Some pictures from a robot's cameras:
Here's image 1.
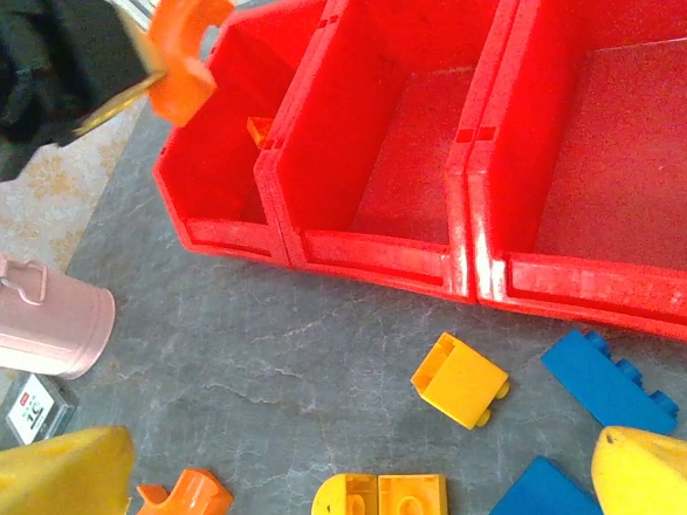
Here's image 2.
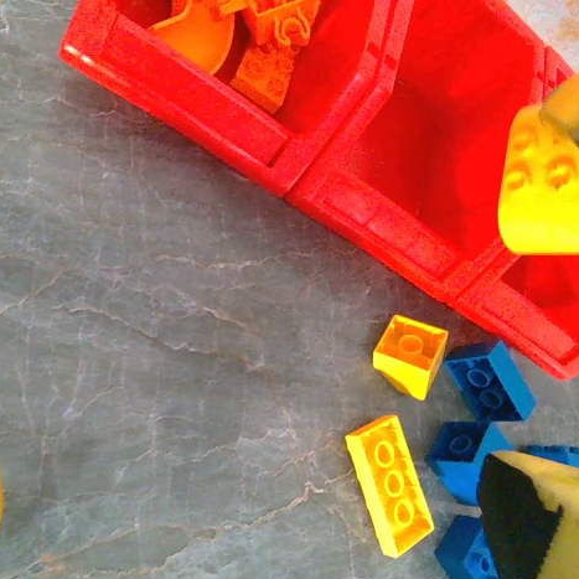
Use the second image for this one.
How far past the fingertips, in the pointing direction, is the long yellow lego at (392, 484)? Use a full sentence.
The forward offset of the long yellow lego at (392, 484) from the gripper's fingertips along the gripper's pointing direction is 0.122 m.

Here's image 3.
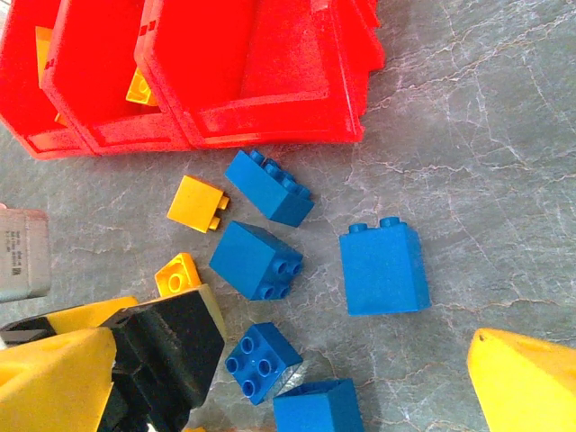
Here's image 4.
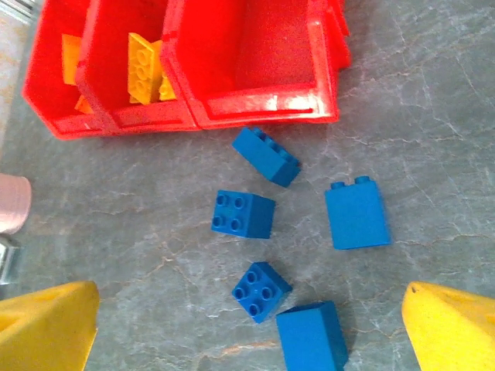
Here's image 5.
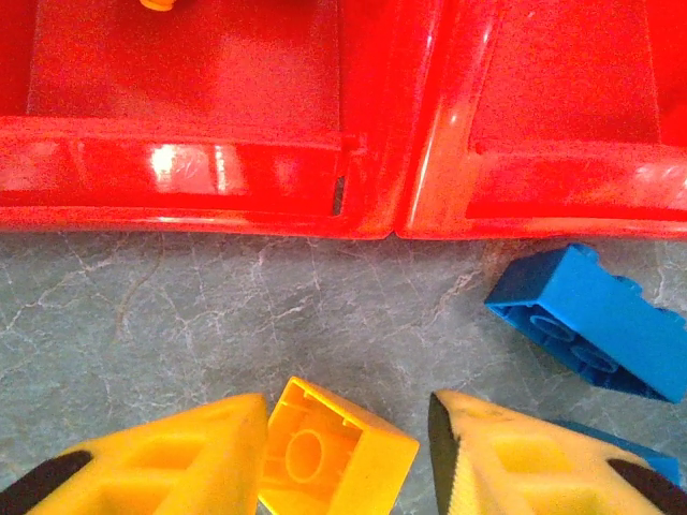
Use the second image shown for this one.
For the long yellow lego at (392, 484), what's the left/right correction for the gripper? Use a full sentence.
The lateral shift required before the jaws line up with the long yellow lego at (392, 484) is 0.084 m to the right.

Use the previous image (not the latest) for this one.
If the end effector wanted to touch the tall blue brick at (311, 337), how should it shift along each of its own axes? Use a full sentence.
To touch the tall blue brick at (311, 337), the robot must shift its gripper 0.037 m to the right, 0.094 m down and 0.056 m forward.

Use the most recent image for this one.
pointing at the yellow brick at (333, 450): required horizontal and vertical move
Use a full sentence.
Centering the claw on the yellow brick at (333, 450) means moving it 0.003 m to the left and 0.022 m down.

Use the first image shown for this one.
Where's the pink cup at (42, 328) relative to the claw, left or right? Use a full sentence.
Aligning the TCP with the pink cup at (42, 328) requires a shift to the left.

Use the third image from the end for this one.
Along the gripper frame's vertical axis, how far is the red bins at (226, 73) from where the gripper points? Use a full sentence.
From the hand camera's perspective, the red bins at (226, 73) are offset from the gripper centerline by 0.053 m up.

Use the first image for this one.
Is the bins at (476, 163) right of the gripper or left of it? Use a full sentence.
The bins at (476, 163) are positioned to the gripper's right.

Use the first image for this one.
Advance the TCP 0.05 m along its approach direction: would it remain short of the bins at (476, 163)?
yes

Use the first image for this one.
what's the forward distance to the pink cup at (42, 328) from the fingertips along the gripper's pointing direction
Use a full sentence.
Measured along the approach axis, the fingertips are short of the pink cup at (42, 328) by 0.250 m.

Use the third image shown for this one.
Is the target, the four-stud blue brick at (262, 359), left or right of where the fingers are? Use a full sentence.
Compared with the jaws, the four-stud blue brick at (262, 359) is off to the left.

